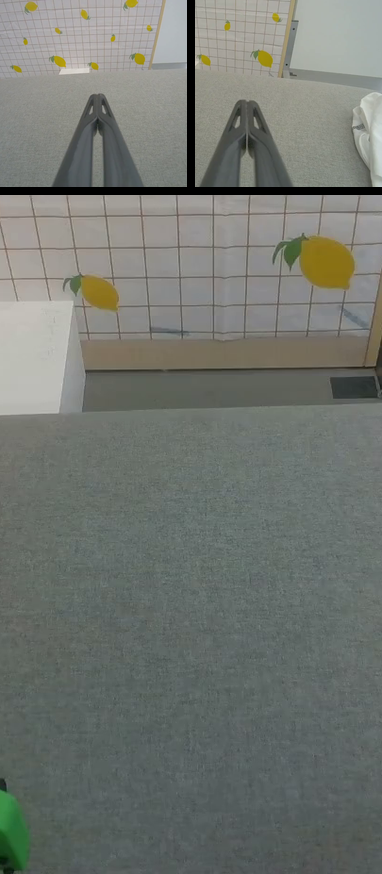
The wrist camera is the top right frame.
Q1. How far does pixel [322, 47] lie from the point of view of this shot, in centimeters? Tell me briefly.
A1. Relative to the camera, pixel [322, 47] sits at a depth of 108.6 centimeters.

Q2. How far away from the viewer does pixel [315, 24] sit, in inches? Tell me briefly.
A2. Pixel [315, 24] is at a depth of 39.8 inches.

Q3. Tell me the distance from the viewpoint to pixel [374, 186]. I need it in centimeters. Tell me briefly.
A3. Pixel [374, 186] appears at a camera distance of 25.2 centimeters.

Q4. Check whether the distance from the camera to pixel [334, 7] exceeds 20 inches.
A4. Yes.

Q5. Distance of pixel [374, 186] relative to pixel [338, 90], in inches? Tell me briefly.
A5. Pixel [338, 90] and pixel [374, 186] are 9.6 inches apart.

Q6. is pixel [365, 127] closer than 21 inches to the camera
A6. Yes.

